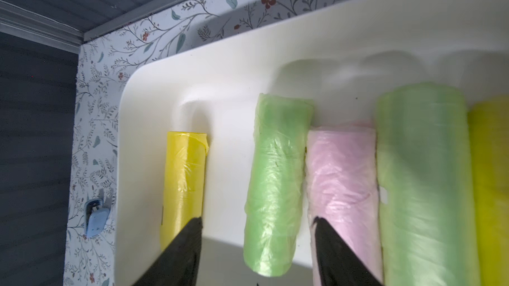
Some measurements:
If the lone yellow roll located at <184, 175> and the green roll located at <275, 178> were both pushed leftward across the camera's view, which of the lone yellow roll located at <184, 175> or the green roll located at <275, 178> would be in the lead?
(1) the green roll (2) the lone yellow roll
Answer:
2
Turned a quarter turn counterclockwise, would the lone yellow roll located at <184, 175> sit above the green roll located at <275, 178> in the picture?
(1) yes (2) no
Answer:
2
